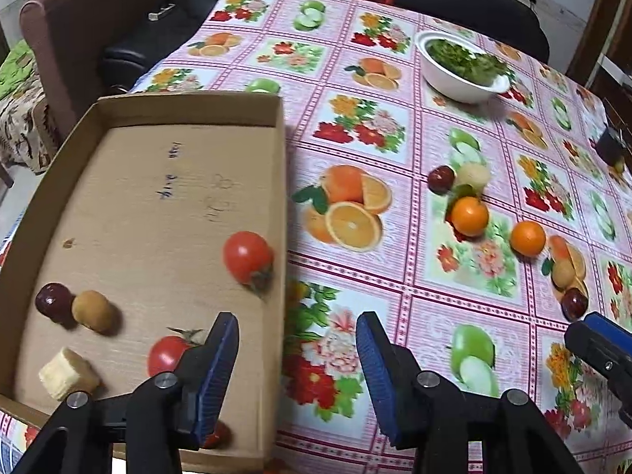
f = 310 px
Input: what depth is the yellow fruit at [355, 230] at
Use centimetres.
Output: Along the camera's viewing axis, the yellow fruit at [355, 230] is 24.5 centimetres out.
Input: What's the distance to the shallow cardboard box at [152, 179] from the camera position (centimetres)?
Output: Relative to the camera, the shallow cardboard box at [152, 179] sits at a depth of 25.3 centimetres.
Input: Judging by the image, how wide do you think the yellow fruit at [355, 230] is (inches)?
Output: The true width of the yellow fruit at [355, 230] is 1.9 inches.
